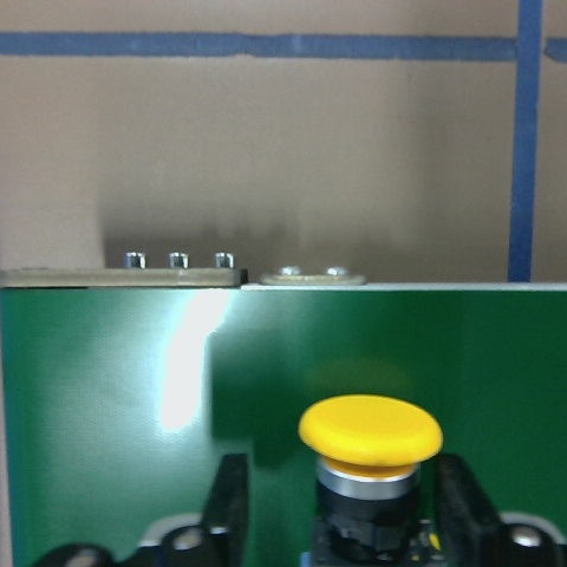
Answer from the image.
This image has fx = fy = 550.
The arm's lateral step to align the jaws with the yellow button is 0.3 cm to the right.
From the hand camera's perspective, the yellow button is offset from the gripper centerline by 2.0 cm up.
